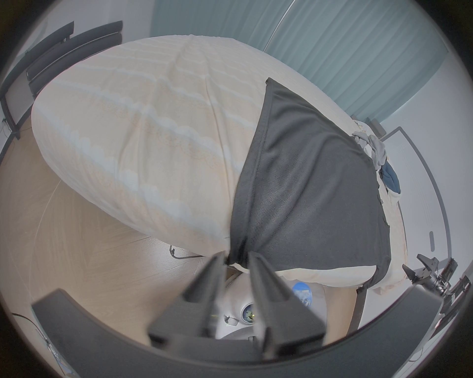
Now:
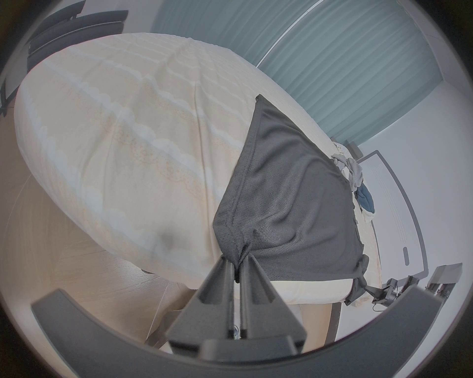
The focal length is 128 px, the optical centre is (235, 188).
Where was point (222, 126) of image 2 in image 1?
[235, 110]
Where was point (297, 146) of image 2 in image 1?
[312, 124]
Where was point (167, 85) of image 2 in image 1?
[180, 81]
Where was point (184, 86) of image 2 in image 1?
[195, 80]
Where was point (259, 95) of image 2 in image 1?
[269, 78]
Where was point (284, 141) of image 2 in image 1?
[298, 119]
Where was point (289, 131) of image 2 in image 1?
[303, 109]
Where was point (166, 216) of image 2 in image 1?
[192, 187]
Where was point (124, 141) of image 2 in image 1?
[150, 131]
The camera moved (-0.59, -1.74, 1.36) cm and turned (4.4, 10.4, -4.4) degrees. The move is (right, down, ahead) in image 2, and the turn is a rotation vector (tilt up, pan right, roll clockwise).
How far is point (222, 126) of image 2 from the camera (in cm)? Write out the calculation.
Same point in image 1: (235, 110)
Lens distortion: too large to triangulate
Estimated depth ≈ 16.8 cm
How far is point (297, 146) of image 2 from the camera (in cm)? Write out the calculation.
Same point in image 1: (312, 124)
Lens distortion: too large to triangulate
Estimated depth ≈ 28.7 cm
